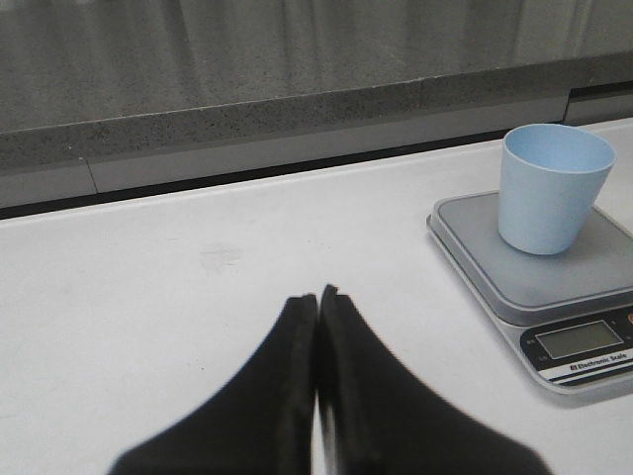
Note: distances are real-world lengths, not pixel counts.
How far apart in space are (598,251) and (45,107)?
0.552m

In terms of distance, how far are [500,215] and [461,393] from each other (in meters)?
0.150

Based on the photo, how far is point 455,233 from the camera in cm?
41.6

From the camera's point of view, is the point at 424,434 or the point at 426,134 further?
the point at 426,134

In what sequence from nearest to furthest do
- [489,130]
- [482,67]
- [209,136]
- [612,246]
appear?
[612,246], [209,136], [482,67], [489,130]

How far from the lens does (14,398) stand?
13.32 inches

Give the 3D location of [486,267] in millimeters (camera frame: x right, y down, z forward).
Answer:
(132, 41, 379)

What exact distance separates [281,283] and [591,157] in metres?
0.265

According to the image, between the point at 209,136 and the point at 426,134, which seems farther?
the point at 426,134

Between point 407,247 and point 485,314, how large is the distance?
0.099 meters

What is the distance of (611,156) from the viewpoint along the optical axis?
0.347 metres

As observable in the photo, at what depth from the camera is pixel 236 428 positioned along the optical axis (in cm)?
6.4

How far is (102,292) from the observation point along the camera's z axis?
1.394ft

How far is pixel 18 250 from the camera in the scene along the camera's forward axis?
47.7 cm

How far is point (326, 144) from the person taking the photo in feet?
1.922

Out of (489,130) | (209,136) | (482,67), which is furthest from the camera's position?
(489,130)

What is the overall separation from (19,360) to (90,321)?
2.15 inches

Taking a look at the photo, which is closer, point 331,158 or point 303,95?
point 303,95

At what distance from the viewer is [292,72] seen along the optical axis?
590 millimetres

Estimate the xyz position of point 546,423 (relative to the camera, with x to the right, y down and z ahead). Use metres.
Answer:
(0.143, 0.129, 0.305)

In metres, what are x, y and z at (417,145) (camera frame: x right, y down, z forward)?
(0.129, -0.089, 0.620)

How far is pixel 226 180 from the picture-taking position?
575 mm

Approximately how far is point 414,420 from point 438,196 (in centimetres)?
48.1
